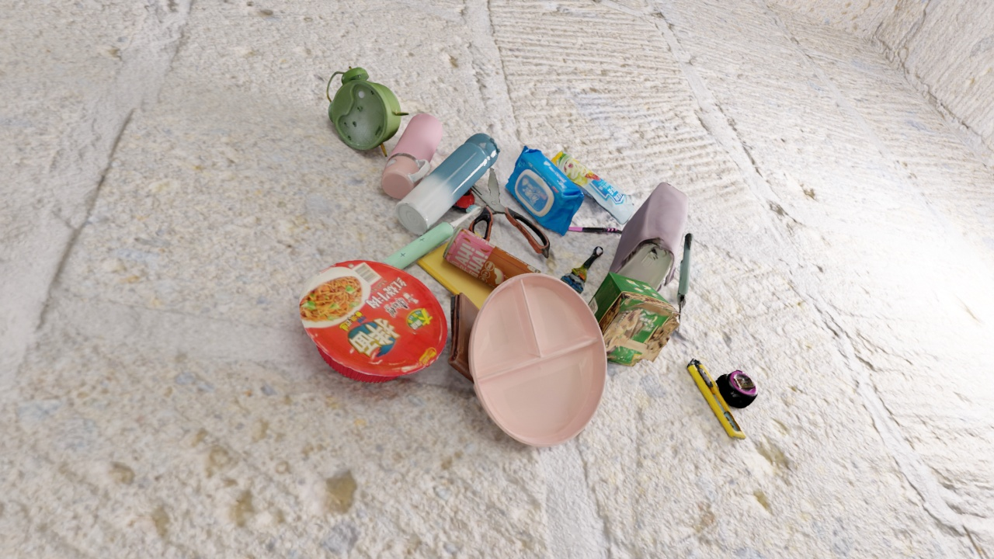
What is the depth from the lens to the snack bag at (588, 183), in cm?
140.7
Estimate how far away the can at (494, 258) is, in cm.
108.8
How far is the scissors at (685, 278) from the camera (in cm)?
121.1
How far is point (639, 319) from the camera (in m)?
1.056
